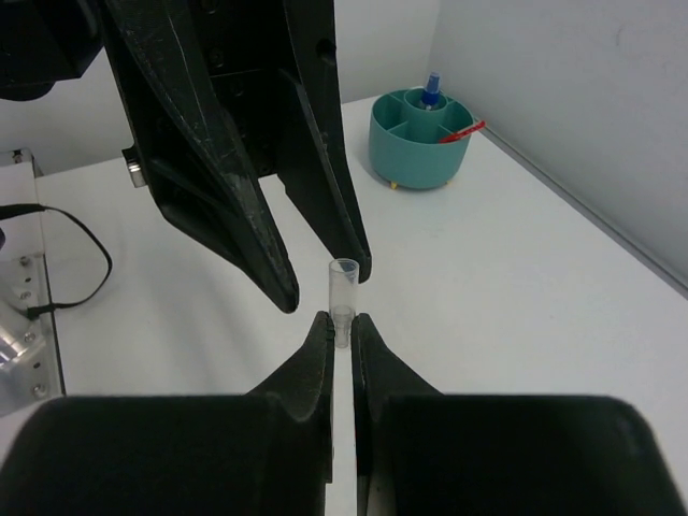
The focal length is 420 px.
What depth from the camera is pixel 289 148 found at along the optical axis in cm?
17.7

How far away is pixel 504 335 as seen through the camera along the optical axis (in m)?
0.49

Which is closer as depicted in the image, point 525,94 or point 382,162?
point 382,162

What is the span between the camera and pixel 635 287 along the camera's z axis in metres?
0.55

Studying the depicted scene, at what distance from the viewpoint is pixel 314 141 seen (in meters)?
0.15

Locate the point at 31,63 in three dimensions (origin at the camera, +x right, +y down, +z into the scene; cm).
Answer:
(-14.6, -9.0, 19.2)

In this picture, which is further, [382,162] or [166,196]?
[382,162]

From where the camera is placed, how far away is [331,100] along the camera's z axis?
0.15 meters

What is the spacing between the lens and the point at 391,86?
0.93 metres

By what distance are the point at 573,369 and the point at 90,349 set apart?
52.0 centimetres

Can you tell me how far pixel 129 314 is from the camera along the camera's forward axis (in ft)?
1.54

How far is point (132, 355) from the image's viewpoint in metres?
0.44

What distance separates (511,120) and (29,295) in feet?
2.60

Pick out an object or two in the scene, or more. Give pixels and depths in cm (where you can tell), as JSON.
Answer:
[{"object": "red pen", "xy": [462, 132], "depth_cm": 56.6}, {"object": "small clear cap", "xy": [344, 283]}, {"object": "round teal tub", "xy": [416, 161], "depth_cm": 58.8}, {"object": "blue-capped bottle", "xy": [432, 88], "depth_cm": 57.1}]

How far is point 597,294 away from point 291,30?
529 mm

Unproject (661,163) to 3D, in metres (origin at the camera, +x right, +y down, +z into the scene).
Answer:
(0.437, -0.136, 0.585)

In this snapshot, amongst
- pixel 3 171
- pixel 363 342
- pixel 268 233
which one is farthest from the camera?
pixel 3 171

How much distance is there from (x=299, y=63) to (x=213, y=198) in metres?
0.06
